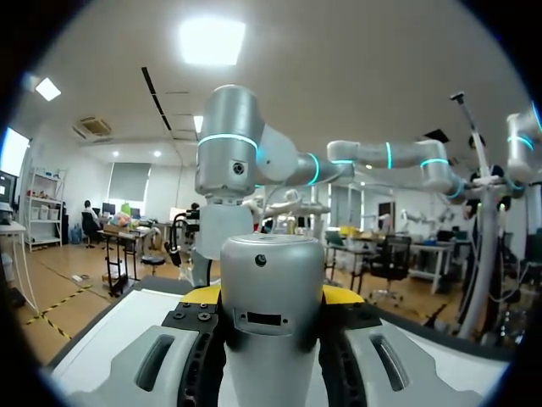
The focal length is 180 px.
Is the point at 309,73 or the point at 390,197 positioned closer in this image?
the point at 309,73

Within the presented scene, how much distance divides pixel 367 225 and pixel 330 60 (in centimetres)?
436.5

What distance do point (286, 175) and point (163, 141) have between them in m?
3.938

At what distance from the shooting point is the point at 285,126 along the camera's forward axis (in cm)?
292.8

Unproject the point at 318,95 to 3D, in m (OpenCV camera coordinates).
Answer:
(0.570, -1.531, 2.001)

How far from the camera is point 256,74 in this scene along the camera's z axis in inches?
65.45

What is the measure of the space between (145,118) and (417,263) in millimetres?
5909

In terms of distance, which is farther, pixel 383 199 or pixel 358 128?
pixel 383 199

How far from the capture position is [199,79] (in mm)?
1649

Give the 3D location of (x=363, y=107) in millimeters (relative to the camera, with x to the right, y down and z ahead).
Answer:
(1275, -1483, 2056)

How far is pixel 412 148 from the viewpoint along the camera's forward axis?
482mm

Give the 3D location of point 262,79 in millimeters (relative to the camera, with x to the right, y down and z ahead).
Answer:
(-150, -1582, 1753)

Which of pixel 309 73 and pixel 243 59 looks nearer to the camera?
pixel 243 59

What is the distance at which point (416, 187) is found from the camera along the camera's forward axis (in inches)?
142.87

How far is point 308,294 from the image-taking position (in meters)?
0.072

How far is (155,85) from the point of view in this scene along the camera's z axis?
1.540 metres

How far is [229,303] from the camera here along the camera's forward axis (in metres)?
0.073

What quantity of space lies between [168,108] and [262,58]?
1743mm

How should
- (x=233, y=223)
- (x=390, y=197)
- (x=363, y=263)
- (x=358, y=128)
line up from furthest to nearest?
(x=390, y=197) > (x=358, y=128) > (x=363, y=263) > (x=233, y=223)

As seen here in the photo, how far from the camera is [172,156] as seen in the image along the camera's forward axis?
3848 millimetres

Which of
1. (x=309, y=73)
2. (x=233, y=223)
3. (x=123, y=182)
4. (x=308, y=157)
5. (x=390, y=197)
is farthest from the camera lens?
(x=390, y=197)

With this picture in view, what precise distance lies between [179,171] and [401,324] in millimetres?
4929

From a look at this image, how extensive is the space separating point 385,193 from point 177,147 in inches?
220.62
